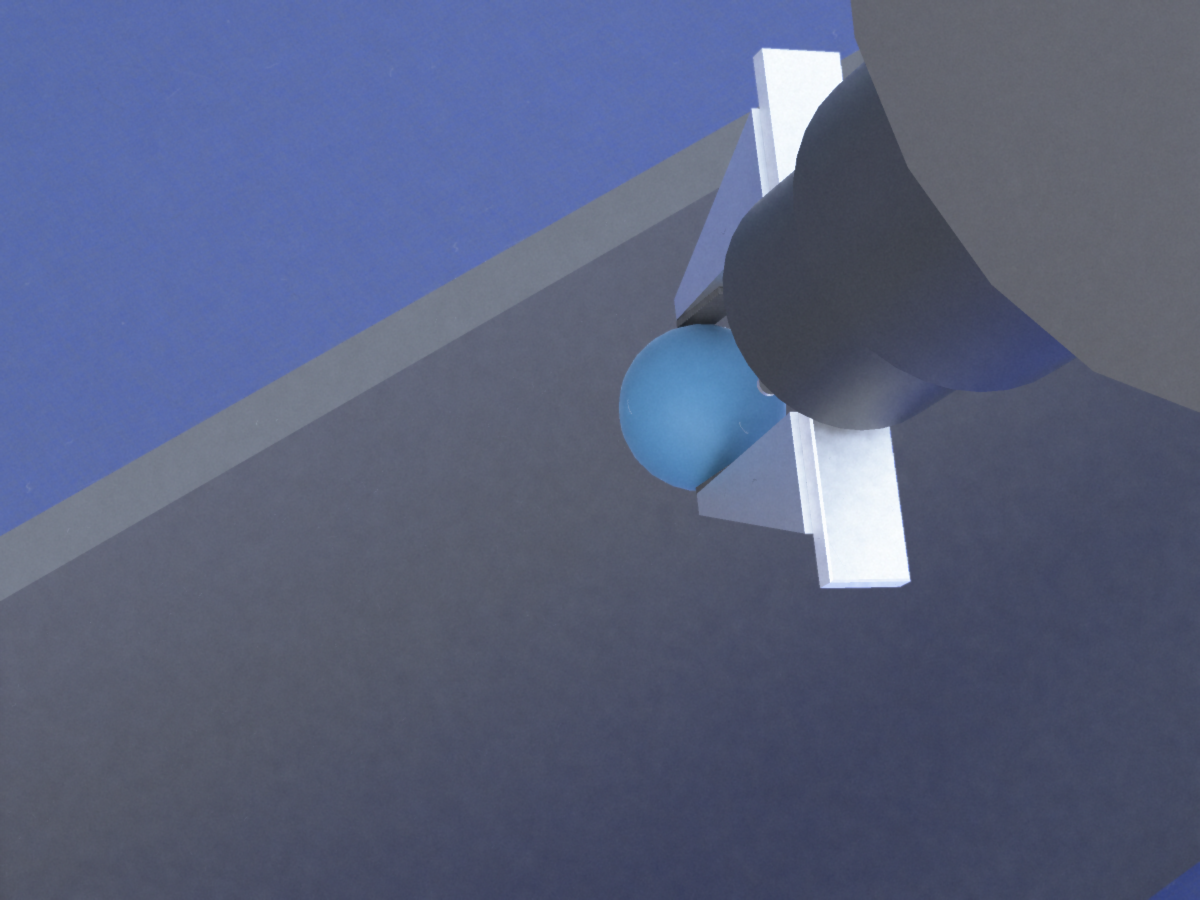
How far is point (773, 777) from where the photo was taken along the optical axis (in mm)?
1267

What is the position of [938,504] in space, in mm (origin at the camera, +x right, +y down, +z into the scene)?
(134, 22, 1197)

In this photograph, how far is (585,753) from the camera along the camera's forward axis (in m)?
1.144

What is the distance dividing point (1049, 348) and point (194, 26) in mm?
1639

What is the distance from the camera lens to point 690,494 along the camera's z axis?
1.066 m

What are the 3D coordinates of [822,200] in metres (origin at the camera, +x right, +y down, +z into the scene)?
(0.043, -0.048, 0.578)

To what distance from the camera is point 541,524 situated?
1.015m

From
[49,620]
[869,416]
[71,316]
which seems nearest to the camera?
[869,416]

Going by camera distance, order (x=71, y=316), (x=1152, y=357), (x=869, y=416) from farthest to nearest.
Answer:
(x=71, y=316)
(x=869, y=416)
(x=1152, y=357)

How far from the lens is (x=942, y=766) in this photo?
1.376m

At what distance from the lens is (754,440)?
705 mm

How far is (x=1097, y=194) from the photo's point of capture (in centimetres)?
47.1

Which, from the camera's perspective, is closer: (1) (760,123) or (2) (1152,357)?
(2) (1152,357)

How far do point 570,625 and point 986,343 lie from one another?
51.7cm

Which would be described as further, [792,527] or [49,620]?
[49,620]

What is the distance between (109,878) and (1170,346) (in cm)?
59.1

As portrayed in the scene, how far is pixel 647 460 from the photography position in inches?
27.98

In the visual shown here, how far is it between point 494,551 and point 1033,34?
22.13 inches

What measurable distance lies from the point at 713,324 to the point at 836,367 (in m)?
0.107

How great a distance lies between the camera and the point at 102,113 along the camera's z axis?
208.8 centimetres

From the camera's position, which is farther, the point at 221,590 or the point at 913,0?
the point at 221,590

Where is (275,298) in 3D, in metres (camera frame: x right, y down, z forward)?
(-0.213, -0.100, 1.980)

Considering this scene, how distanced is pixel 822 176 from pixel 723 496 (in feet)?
0.428
